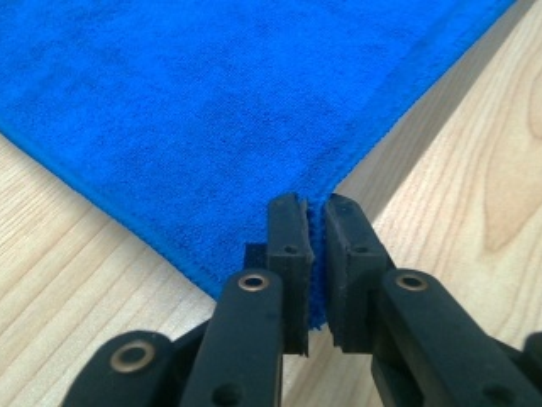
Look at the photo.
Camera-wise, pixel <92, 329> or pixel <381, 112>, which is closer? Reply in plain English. Pixel <92, 329> is closer to the camera.
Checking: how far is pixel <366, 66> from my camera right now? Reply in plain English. Looks like 0.166 m.
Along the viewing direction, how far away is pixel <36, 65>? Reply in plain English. It's about 0.184 m away.
